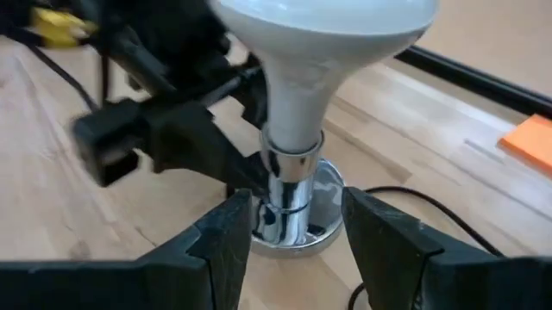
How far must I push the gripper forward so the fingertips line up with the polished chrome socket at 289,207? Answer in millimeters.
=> 71
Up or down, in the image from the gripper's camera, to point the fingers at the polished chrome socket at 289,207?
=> down
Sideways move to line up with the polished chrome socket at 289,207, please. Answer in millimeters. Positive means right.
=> -2
